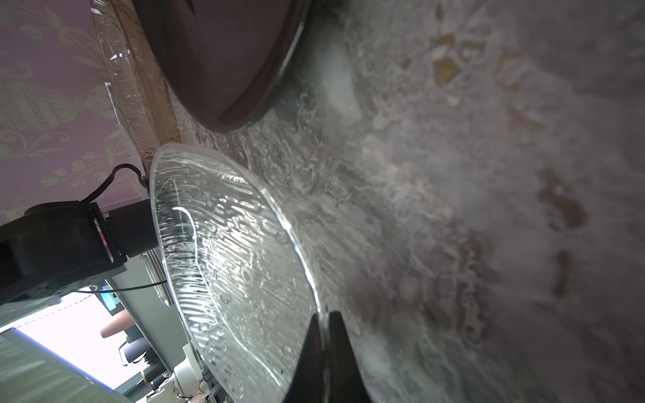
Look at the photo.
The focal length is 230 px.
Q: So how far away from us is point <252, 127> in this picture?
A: 112 mm
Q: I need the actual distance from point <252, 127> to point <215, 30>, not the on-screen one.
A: 38 mm
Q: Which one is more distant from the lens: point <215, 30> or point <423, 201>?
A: Point <215, 30>
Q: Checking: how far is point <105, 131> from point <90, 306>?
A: 914 mm
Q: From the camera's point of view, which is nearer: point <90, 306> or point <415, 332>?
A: Point <415, 332>
